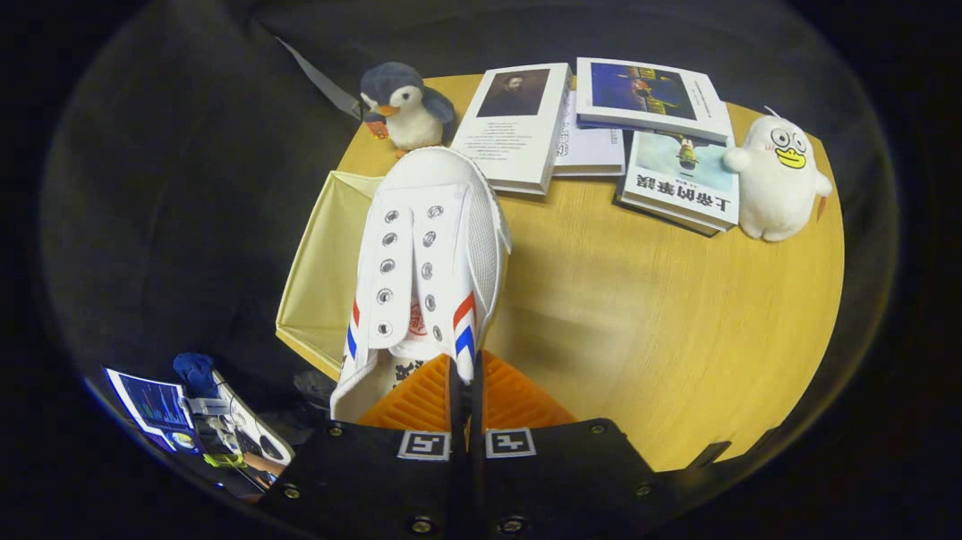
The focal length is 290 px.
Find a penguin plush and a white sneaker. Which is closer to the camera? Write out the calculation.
Penguin plush: pixel (412, 109), depth ≈ 43.1 cm
White sneaker: pixel (436, 232), depth ≈ 14.0 cm
Depths: 14.0 < 43.1
Answer: white sneaker
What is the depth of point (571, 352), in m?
0.365
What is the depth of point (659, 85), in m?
0.327
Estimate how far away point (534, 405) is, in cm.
8.8
